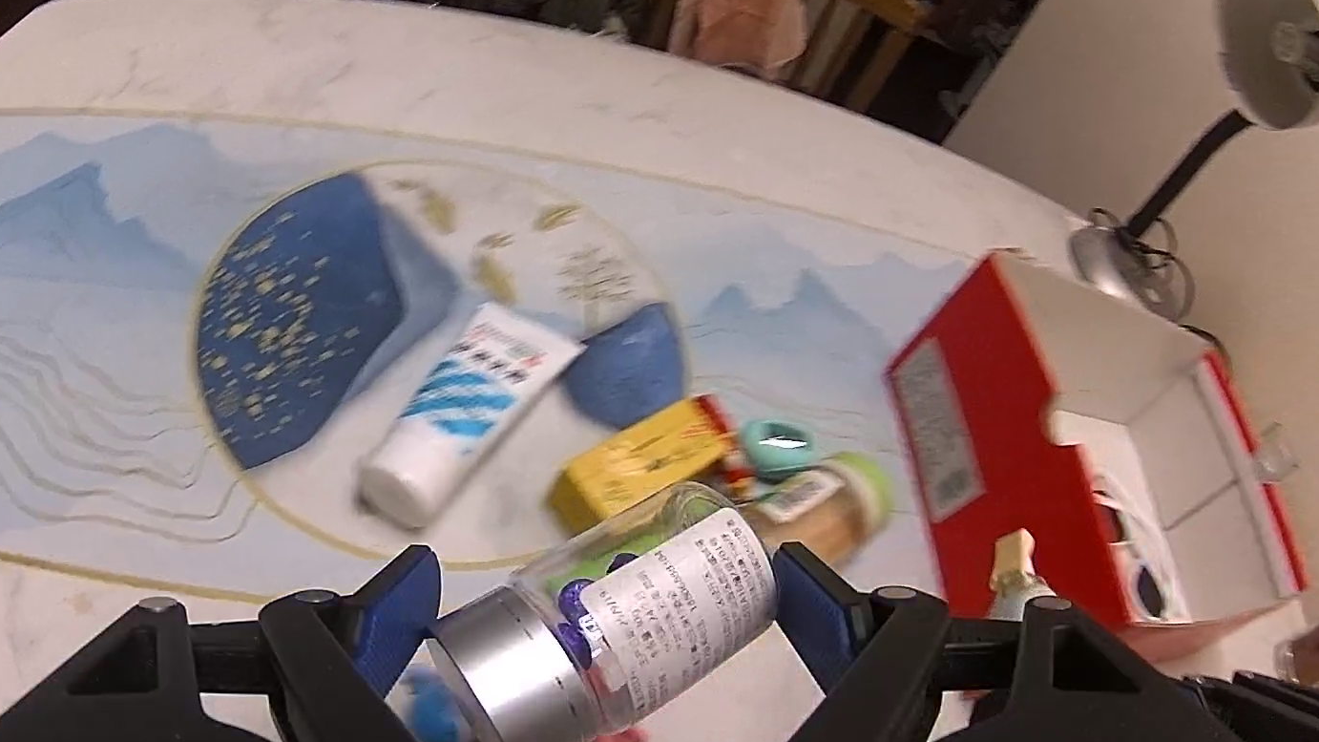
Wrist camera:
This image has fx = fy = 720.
> Is the white cream tube narrow enough for a parallel gripper with a 3 inches stroke? True or false?
true
> Would a person carrying the red box at (1039, 365) over to the white cream tube have to move it toward the right or the left side of the photo?
left
> is the small bottle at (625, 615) left or right of the red box at (1039, 365) in this picture?
left
> If a person carried the white cream tube to the small bottle, would they be moving it farther from the camera or closer to the camera?
closer
> As the frame is displayed, does the small bottle sit down or up from the white cream tube?
down
